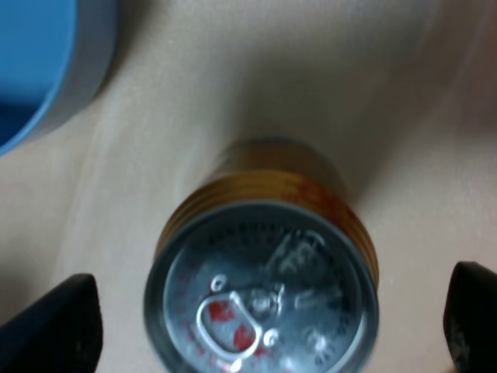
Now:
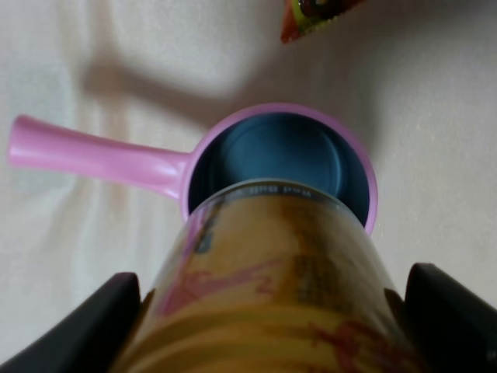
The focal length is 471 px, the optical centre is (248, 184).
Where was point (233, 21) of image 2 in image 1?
out of view
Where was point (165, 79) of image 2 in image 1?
out of view
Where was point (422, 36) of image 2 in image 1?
out of view
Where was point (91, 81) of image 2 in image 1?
out of view
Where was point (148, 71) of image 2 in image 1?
out of view
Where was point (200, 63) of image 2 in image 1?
out of view
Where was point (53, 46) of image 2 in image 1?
out of view
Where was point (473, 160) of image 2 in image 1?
out of view
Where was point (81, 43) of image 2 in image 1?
out of view
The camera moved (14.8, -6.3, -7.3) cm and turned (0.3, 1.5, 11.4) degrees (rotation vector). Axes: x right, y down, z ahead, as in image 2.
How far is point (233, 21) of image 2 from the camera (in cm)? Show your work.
Same point in image 1: out of view, so can't triangulate
Depth by eye ≈ 24.2 cm
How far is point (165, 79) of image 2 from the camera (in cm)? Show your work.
Same point in image 1: out of view, so can't triangulate
Depth by eye ≈ 25.0 cm
